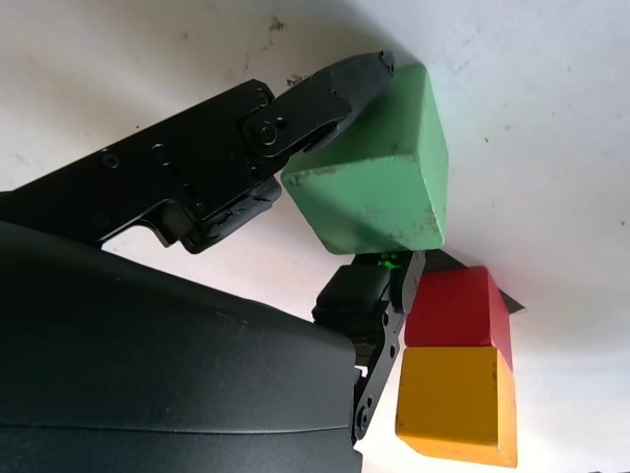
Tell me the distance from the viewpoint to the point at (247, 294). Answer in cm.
~32.9 cm
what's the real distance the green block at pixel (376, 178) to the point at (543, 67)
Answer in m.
~0.068 m
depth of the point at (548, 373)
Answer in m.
~0.320 m
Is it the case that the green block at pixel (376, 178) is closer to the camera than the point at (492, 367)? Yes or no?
Yes
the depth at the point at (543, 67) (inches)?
~5.3 in
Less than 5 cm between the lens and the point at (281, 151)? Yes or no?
No
